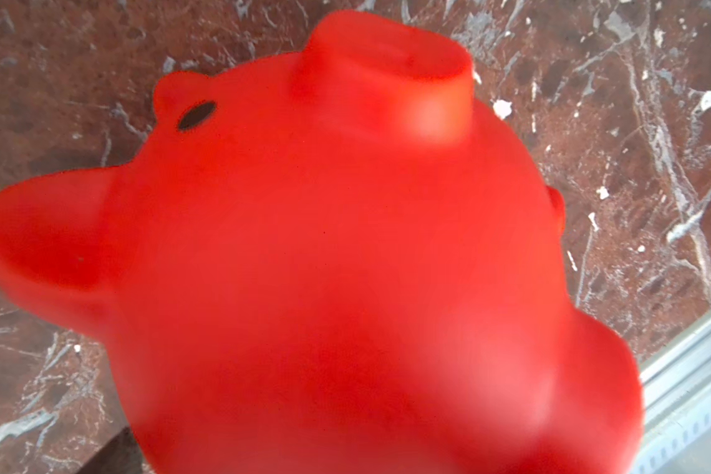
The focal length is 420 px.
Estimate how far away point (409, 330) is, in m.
0.062
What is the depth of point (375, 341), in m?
0.062
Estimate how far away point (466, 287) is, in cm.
6.4
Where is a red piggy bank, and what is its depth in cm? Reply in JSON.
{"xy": [307, 272], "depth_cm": 6.2}
